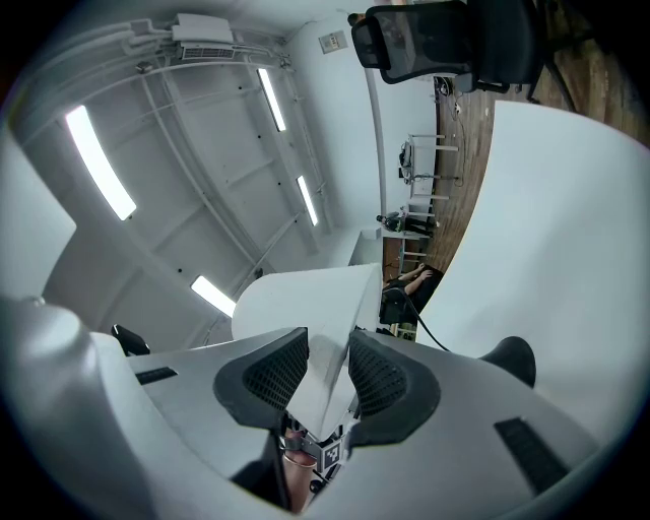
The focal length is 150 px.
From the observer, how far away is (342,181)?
389.4cm

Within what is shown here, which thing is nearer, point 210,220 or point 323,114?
point 210,220

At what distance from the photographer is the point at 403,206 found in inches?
152.41

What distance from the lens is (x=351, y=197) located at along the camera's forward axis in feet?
13.720

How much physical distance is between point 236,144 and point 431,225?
4.449 meters

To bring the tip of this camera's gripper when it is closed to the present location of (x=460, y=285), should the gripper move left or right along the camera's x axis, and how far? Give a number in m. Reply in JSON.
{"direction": "right", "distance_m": 0.349}

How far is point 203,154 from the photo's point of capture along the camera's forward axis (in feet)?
5.023

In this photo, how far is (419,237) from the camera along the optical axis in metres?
4.145

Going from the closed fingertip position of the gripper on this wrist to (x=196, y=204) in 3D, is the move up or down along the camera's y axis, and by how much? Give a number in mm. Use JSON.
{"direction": "up", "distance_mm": 798}

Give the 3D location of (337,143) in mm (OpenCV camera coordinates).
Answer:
(263, -2668, 3182)

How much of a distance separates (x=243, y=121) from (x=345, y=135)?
7.157 feet

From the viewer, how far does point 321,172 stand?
388.0cm

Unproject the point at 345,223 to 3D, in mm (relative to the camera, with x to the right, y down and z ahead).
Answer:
(634, -1055, 4994)

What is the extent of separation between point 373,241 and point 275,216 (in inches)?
127.03

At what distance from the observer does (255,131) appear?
227.8 centimetres

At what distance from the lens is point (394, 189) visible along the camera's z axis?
3.620 m

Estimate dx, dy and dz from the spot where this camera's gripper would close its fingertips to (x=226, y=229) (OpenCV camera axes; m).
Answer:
(-1.572, -0.478, 2.068)

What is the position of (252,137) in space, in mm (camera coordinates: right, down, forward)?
(-1372, -2188, 2269)

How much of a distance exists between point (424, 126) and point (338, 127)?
1.846 metres

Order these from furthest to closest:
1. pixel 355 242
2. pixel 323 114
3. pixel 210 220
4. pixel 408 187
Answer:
pixel 355 242
pixel 408 187
pixel 323 114
pixel 210 220

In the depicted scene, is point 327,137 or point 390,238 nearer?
point 327,137

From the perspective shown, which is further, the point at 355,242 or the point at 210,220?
the point at 355,242

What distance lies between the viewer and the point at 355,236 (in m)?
4.733

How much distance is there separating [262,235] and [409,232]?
3.994m

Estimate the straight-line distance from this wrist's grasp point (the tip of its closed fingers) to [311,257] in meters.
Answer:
4.419

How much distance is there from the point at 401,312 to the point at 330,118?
4058mm

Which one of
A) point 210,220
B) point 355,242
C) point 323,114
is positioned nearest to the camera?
point 210,220
